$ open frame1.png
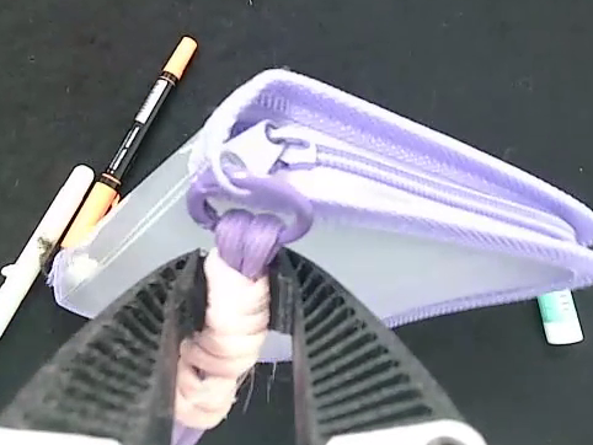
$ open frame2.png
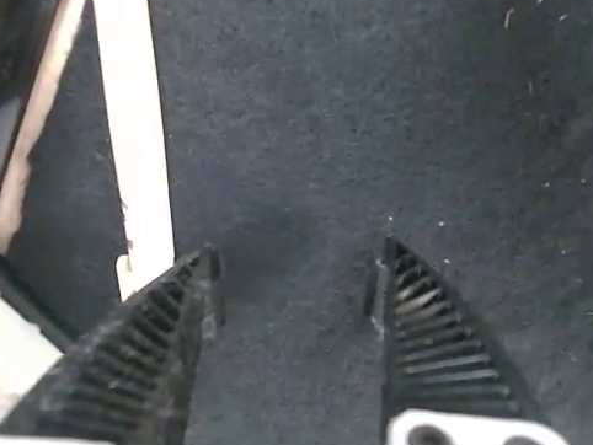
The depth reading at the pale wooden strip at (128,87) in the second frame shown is 5 inches.
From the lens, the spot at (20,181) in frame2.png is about 5 inches away.
